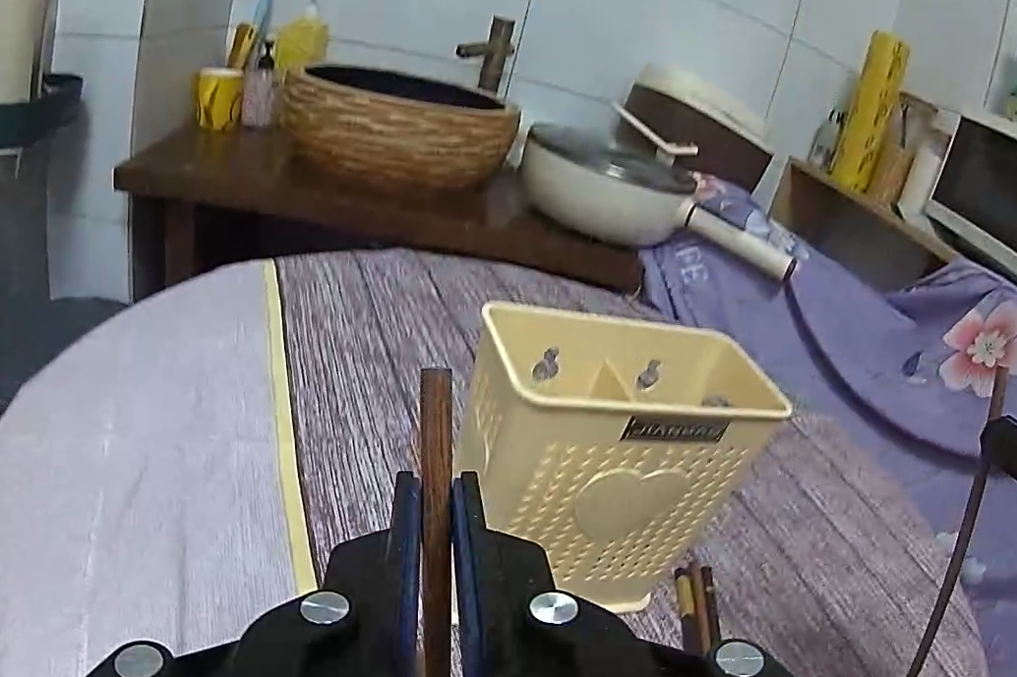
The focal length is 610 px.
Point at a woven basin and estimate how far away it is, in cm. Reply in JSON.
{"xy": [375, 127], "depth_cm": 78.7}
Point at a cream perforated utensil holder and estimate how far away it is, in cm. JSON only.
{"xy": [605, 433], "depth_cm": 22.7}
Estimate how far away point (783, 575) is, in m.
0.35
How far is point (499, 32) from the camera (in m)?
1.02
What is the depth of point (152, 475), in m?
0.33
